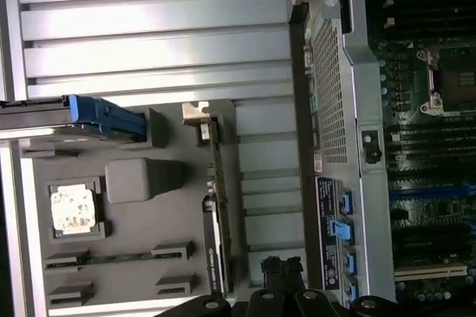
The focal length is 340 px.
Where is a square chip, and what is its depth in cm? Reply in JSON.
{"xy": [466, 71], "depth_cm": 35.2}
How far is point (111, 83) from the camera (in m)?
0.368
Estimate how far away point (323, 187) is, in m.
0.356
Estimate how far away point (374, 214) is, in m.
0.204
